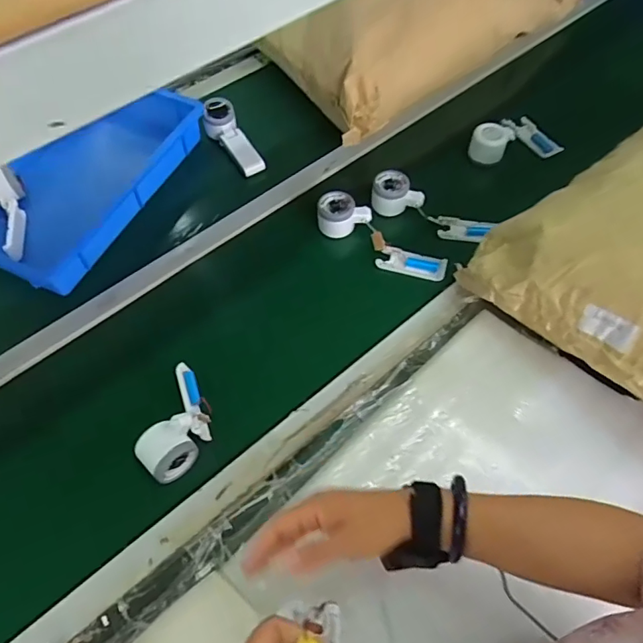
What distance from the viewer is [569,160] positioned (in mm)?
824

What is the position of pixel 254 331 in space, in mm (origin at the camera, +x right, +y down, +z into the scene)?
(-107, 16, 789)

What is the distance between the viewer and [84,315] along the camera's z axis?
2.559ft

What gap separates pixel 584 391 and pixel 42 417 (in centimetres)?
79.2

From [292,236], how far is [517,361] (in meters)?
0.39

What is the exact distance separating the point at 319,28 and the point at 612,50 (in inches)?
19.69

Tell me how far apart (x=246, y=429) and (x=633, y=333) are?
54.5cm

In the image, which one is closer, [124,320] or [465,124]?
[124,320]

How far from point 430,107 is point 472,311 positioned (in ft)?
1.54

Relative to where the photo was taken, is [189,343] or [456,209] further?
[456,209]

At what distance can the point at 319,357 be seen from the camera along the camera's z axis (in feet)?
2.49

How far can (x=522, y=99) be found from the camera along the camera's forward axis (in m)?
0.99

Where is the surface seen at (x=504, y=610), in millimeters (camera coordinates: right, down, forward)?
(206, 324, 555)

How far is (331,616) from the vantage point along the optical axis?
0.38m

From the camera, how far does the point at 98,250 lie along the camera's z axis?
2.572 ft

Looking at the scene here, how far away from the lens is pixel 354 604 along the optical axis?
0.52 m

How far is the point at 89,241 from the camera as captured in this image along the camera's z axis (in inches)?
30.61

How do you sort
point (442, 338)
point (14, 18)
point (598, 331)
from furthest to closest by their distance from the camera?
1. point (442, 338)
2. point (598, 331)
3. point (14, 18)

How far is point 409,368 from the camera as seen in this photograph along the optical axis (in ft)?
2.23

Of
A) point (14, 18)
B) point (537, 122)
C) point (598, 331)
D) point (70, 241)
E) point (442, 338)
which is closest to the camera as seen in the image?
point (14, 18)

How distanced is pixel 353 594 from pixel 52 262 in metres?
0.63

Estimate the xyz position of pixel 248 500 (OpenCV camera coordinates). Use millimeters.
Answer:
(-89, 218, 603)

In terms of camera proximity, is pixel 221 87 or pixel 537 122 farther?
pixel 221 87
